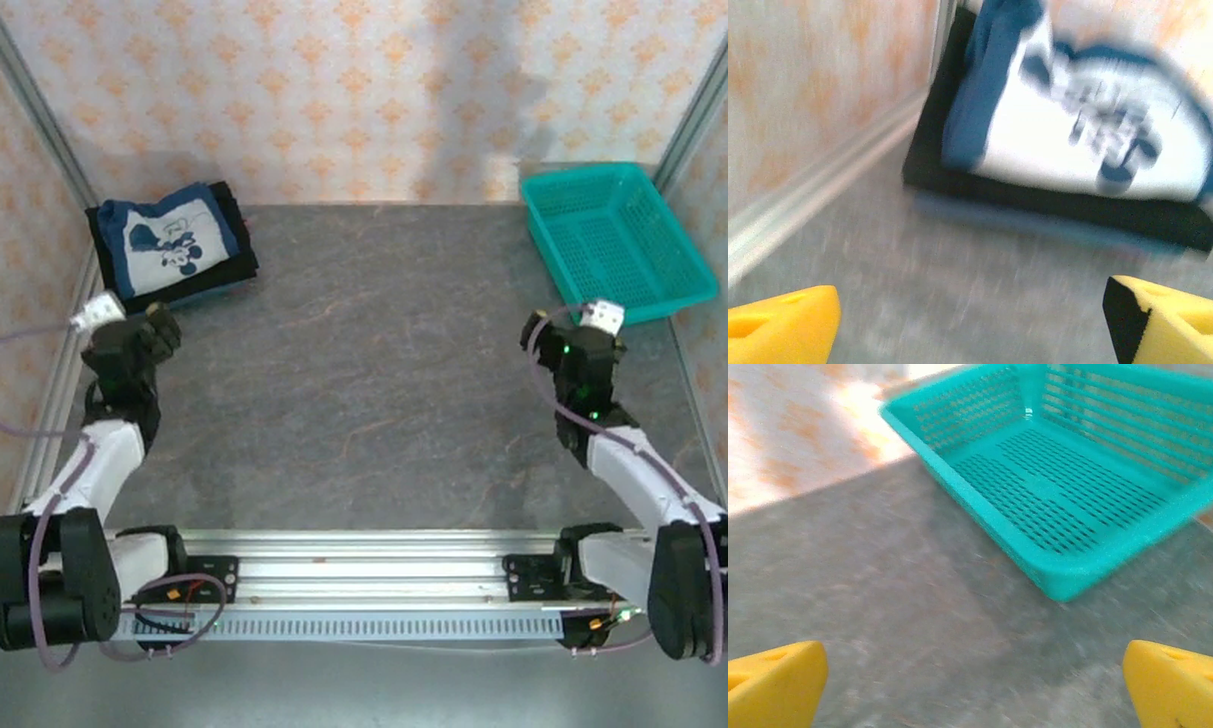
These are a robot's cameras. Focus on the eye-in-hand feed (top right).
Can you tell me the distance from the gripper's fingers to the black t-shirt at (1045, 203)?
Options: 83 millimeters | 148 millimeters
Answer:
148 millimeters
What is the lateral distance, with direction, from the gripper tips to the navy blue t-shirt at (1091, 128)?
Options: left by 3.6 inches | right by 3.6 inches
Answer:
right by 3.6 inches
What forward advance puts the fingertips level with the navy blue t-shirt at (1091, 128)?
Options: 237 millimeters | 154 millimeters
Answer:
154 millimeters
